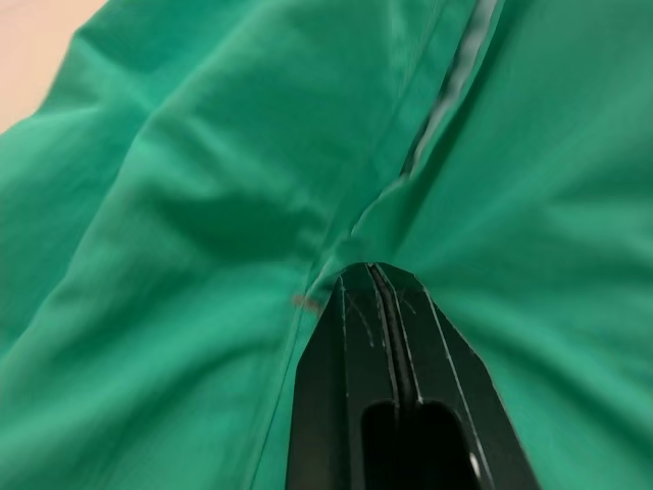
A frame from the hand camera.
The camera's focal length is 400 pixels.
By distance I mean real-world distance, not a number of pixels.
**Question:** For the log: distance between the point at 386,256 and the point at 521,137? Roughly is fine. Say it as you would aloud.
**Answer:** four centimetres

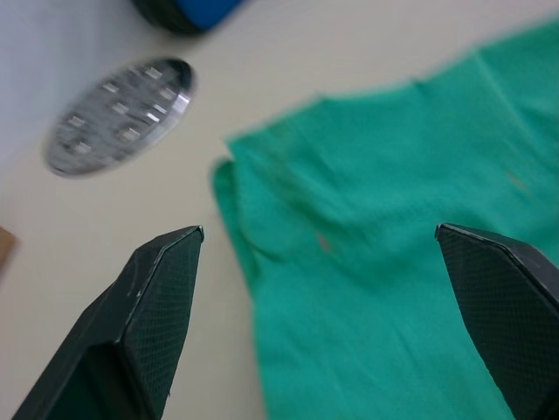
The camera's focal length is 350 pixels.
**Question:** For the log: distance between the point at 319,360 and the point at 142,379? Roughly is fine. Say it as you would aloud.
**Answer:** twelve centimetres

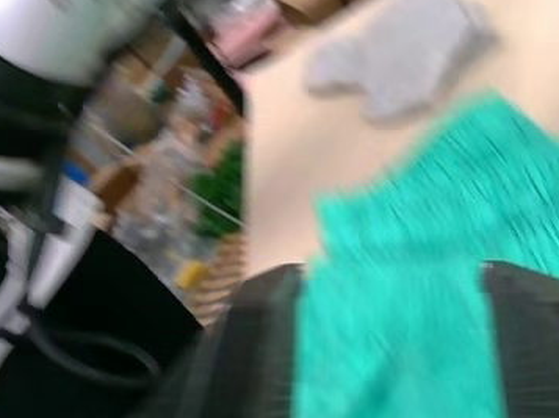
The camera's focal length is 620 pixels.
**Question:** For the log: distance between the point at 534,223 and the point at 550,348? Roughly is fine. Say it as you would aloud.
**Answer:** sixteen centimetres

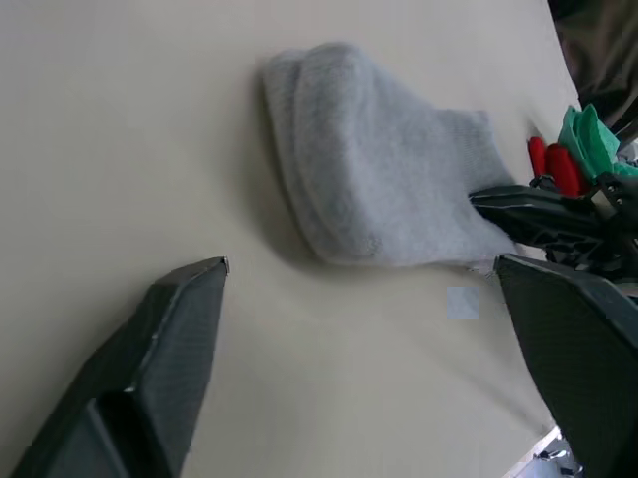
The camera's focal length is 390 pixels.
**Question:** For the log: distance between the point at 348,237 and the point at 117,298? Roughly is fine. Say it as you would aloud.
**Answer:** six centimetres

